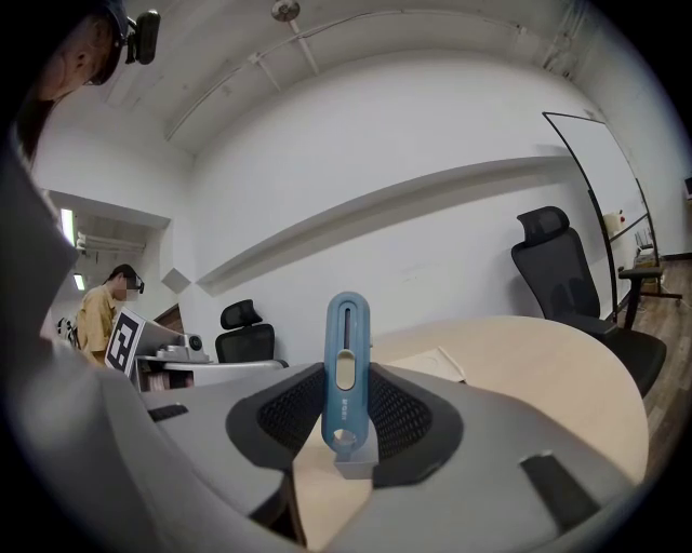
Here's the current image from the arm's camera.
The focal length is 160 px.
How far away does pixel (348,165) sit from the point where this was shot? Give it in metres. The camera sees pixel (348,165) at a depth of 0.790 metres.
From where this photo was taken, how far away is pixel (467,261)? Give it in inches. Pixel (467,261) appears at a camera distance of 30.9 inches.
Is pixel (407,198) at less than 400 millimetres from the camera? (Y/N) N
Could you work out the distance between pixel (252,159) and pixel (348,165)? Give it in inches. A straight line from pixel (252,159) to pixel (348,165) would be 30.7 inches long.
